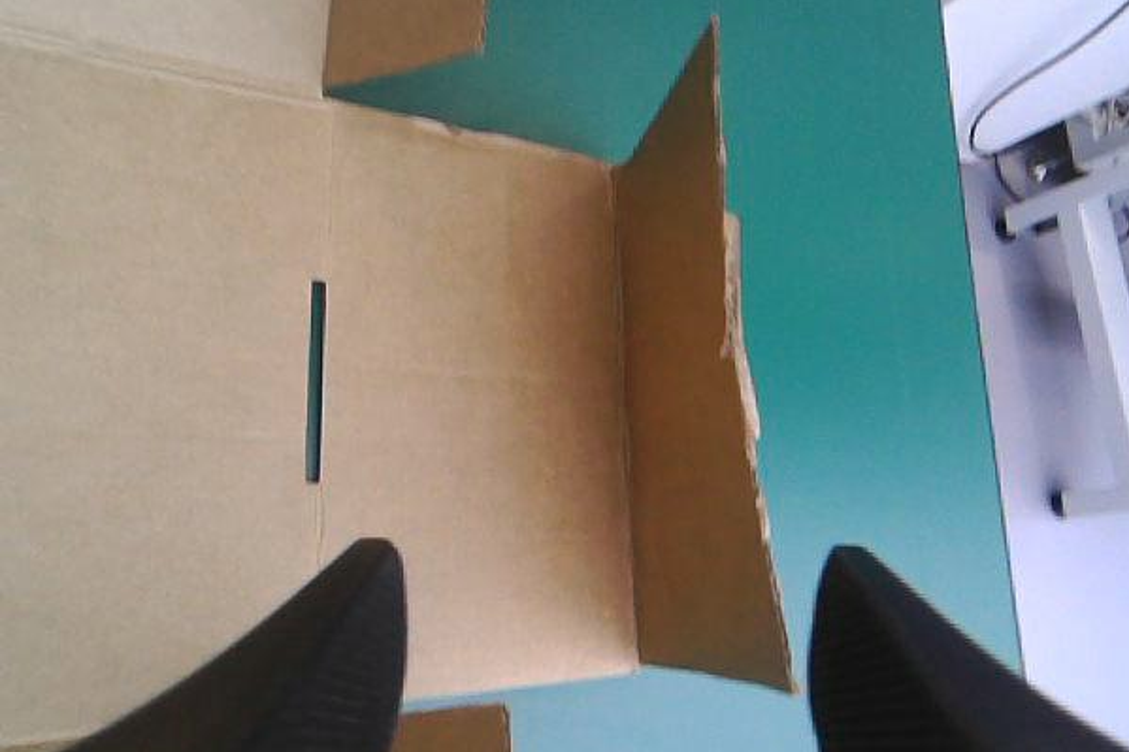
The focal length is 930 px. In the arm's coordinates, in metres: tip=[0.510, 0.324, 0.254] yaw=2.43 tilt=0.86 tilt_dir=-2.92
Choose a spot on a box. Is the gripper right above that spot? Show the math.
Box: at (311, 323)
Spot straight below the gripper: (265, 623)
Error right in the picture ≈ 0.002 m
Error up in the picture ≈ 0.081 m
Picture right, in the arm's axes = (cos(yaw), sin(yaw)) = (cos(2.43), sin(2.43)) = (-0.757, 0.653)
Picture up, in the arm's axes = (-sin(yaw), cos(yaw)) = (-0.653, -0.757)
Move = error right × picture right + error up × picture up = 0.002 × (-0.757, 0.653) + 0.081 × (-0.653, -0.757) = (-0.054, -0.060) m
Goal = tip + move = (0.510, 0.324) + (-0.054, -0.060) = (0.456, 0.264) m
Length of the move = √((-0.054)² + (-0.060)²) = 0.081 m
Lined up (within 0.02 m)? 0.081 ≥ 0.02, so no
